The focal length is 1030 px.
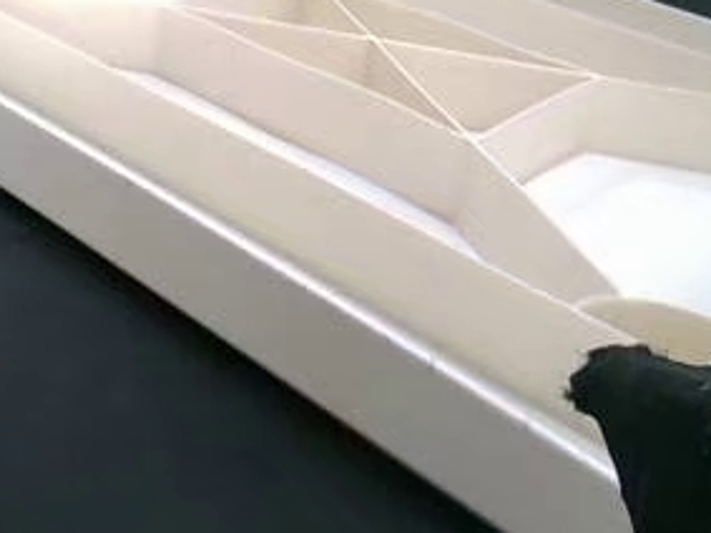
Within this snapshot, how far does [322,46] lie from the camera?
43.5cm

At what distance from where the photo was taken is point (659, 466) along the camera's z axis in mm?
95

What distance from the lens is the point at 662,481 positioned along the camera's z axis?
3.72 inches

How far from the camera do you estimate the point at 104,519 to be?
251mm

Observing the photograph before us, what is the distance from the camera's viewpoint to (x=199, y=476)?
0.27 meters

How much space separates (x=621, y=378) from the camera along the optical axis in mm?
102

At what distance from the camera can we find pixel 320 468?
0.896ft

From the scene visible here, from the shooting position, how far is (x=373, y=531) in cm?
26.0
